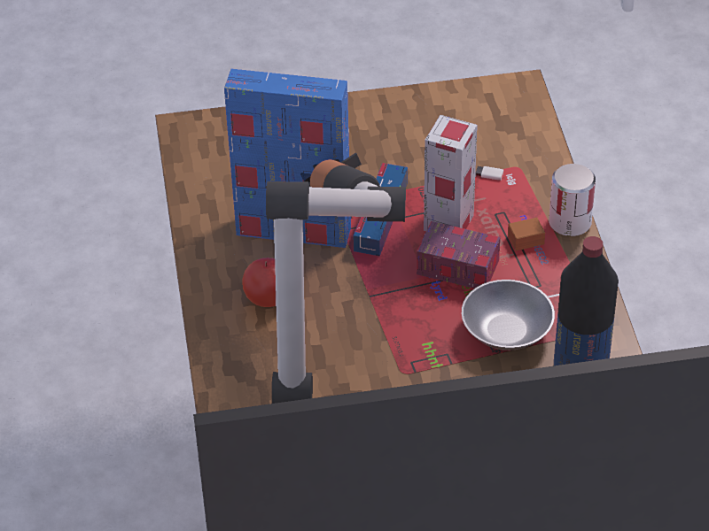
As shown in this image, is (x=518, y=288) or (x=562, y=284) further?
(x=518, y=288)

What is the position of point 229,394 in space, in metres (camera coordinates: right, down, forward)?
(-0.200, 0.207, 3.132)

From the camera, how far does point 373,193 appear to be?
9.626 feet

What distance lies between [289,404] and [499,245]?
81.9cm

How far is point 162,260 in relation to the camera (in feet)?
14.437

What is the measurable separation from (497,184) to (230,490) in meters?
1.008

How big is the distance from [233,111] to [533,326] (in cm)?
60.6

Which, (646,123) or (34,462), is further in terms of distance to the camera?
(646,123)

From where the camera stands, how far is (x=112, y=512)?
390.3cm

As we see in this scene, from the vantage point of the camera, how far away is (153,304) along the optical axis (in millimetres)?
4304

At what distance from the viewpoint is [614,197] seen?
4.520 metres

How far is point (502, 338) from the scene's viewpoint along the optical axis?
125.99 inches

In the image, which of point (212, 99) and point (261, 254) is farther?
point (212, 99)

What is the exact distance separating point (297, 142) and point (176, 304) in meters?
1.176

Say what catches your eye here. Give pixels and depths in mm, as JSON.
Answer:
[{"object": "bottle", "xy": [586, 307], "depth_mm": 2957}, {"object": "bowl", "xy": [508, 314], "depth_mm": 3238}]

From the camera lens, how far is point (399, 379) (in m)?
3.148

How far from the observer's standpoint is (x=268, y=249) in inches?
132.37

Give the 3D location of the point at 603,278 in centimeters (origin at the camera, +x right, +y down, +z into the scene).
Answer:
(37.5, 1.9, 293.9)
